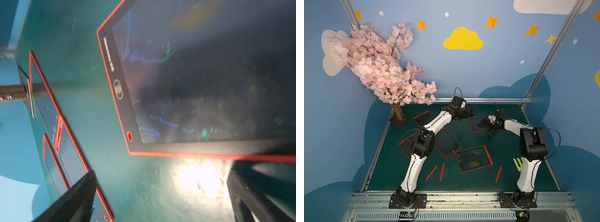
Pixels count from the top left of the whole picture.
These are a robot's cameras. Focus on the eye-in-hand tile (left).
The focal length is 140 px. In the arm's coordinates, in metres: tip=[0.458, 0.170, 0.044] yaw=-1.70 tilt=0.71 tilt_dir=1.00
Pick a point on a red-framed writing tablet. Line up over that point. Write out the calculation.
Red-framed writing tablet: at (216, 83)
Spot straight below the gripper: (186, 161)
Error right in the image: about 0.021 m
Error up in the image: about 0.063 m
Image right, in the arm's axes = (cos(yaw), sin(yaw)) = (cos(-1.70), sin(-1.70)) = (-0.129, -0.992)
Image up, in the arm's axes = (-sin(yaw), cos(yaw)) = (0.992, -0.129)
Move = error right * image right + error up * image up = 0.021 * (-0.129, -0.992) + 0.063 * (0.992, -0.129) = (0.060, -0.029) m
New position = tip + move = (0.458, 0.170) + (0.060, -0.029) = (0.518, 0.141) m
Distance to move = sqrt(0.060^2 + (-0.029)^2) = 0.067 m
Lined up to begin with (within 0.02 m)? 0.067 >= 0.02, so no
